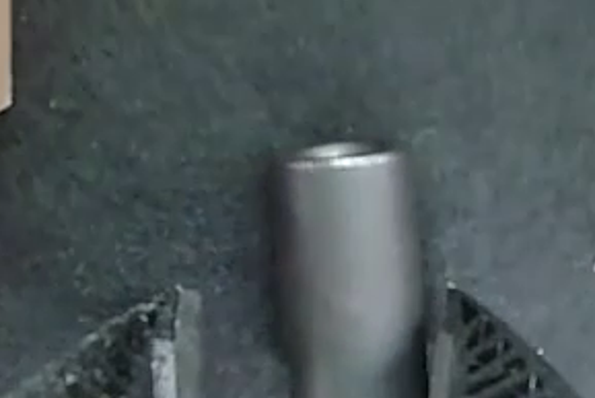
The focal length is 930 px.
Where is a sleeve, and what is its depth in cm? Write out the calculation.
Location: (351, 275)
Edges: (276, 292), (424, 287)
Span in the image = √((424 - 276)² + (292 - 287)²) = 148 px
Physical span ≈ 2.2 cm
Depth = focal length · physical span / span in the image = 930 · 2.2 / 148 = 13.8 cm
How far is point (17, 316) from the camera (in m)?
0.145
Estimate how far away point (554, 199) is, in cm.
14.4
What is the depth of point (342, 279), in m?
0.131
